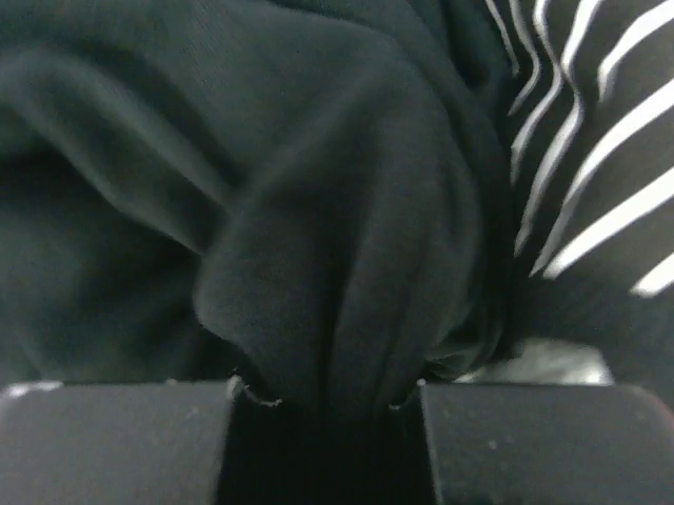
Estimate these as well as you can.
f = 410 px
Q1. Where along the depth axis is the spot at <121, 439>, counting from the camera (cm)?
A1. The camera is 3.1 centimeters from the spot at <121, 439>.

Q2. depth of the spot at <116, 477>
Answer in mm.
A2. It's 30 millimeters away.

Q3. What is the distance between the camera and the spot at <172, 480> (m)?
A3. Approximately 0.029 meters.

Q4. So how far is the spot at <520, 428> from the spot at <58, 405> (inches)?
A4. Estimated: 1.5 inches.

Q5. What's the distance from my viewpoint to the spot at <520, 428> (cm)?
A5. The depth is 3.2 centimeters.

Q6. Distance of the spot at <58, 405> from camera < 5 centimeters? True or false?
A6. True

